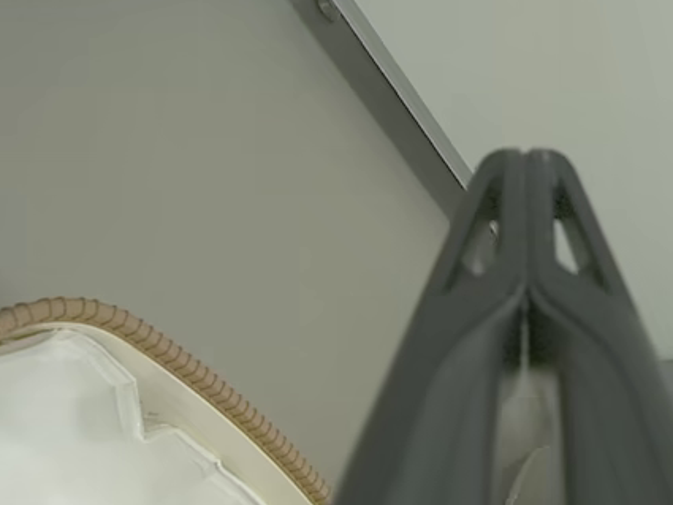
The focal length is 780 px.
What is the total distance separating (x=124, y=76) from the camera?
23.77 inches

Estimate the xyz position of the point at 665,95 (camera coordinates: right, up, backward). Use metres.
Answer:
(0.284, 0.133, -0.624)

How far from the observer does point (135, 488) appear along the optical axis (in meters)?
0.48

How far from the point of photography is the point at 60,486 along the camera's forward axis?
18.08 inches

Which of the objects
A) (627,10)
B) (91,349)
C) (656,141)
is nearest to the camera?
(91,349)

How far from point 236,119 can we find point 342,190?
0.436ft

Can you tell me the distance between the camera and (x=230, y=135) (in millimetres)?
670

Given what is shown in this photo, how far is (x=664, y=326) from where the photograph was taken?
0.83m

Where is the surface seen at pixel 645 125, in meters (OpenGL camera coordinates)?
(0.276, 0.111, -0.655)

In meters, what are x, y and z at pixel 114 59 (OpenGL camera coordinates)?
(-0.161, 0.144, -0.600)

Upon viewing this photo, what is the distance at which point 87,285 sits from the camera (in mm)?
560

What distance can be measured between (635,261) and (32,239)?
0.55 m

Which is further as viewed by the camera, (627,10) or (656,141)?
(656,141)

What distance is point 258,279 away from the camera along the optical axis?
2.188ft

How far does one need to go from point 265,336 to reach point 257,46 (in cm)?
25.5

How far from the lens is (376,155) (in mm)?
806

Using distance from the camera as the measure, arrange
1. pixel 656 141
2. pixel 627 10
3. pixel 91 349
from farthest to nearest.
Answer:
pixel 656 141 → pixel 627 10 → pixel 91 349

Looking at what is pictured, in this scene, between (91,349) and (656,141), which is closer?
(91,349)

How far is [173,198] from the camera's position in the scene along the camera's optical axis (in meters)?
0.62

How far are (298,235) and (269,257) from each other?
39 mm

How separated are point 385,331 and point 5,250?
356 millimetres

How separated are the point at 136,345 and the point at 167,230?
211 mm
